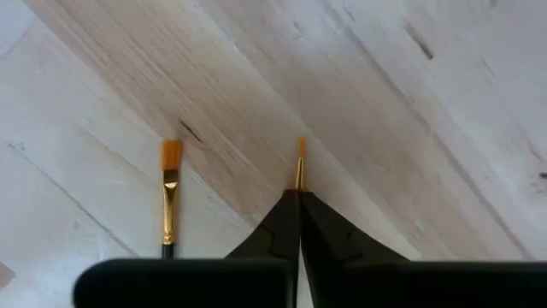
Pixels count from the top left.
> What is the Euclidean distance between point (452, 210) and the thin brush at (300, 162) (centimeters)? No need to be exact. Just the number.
6
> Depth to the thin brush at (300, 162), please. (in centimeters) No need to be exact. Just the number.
10
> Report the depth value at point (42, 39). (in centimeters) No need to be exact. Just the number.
9
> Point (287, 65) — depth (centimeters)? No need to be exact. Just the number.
10
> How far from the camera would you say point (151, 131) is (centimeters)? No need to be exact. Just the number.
10
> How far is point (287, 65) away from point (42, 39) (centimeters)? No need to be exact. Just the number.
8
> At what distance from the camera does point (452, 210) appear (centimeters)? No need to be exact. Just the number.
11
